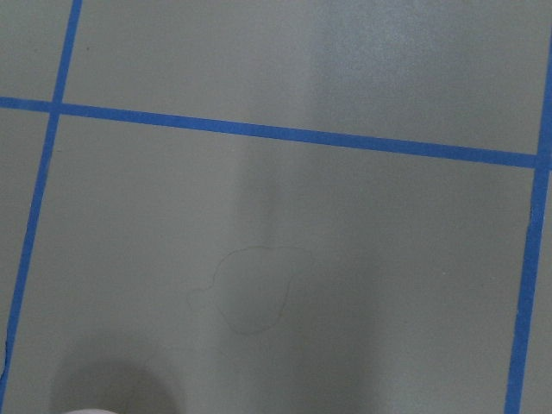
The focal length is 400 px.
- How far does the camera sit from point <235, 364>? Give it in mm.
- 315 mm
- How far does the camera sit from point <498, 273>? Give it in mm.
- 289 mm
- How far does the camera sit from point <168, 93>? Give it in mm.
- 342 mm
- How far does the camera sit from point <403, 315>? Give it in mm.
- 297 mm
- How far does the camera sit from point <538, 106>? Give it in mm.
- 293 mm
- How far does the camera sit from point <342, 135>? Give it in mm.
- 315 mm
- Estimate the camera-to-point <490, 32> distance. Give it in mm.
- 302 mm
